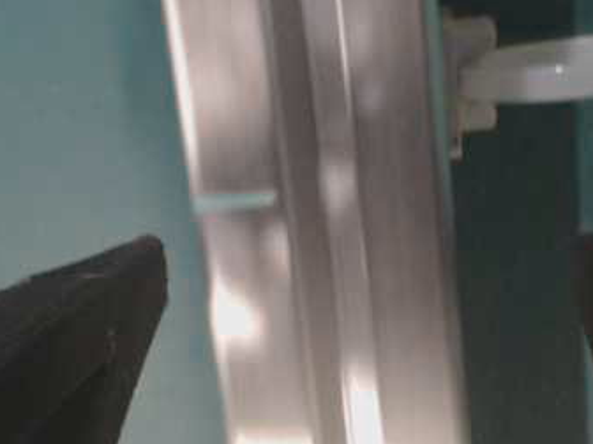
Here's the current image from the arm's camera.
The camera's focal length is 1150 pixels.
please estimate depth for the point at <80, 319>
Answer in a sentence.
The distance from the camera to the point at <80, 319> comes out to 133 millimetres.
Can you tell me whether the point at <585, 261> or the point at <202, 321> is closer to the camera? Answer in a sentence.
In this photo, of the point at <585, 261> and the point at <202, 321>, the one closer to the camera is the point at <585, 261>.
Depth of the point at <315, 221> from the viewer? Answer in a sentence.
In this image, the depth of the point at <315, 221> is roughly 137 millimetres.
Which is nearer to us in this shot, the point at <300, 221> or the point at <75, 210>? Answer in a sentence.
The nearer to the camera, of the point at <300, 221> and the point at <75, 210>, is the point at <300, 221>.
Give the depth of the point at <332, 110> relative to the camera. Answer in a sentence.
The point at <332, 110> appears at a camera distance of 132 millimetres.
Please compute the straight-line distance between the point at <80, 319> and the point at <202, 321>. Answer in a sentence.
distance from the point at <80, 319> to the point at <202, 321> is roughly 66 millimetres
